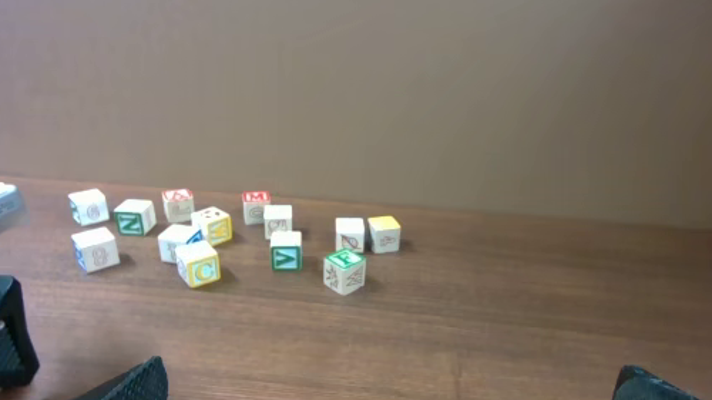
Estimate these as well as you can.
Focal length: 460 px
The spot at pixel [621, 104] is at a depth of 561 millimeters.
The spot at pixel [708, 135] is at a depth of 565 millimeters.
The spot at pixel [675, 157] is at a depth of 580 millimeters.
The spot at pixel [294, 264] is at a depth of 472 millimeters.
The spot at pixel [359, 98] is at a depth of 590 millimeters.
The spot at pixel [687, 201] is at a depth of 602 millimeters.
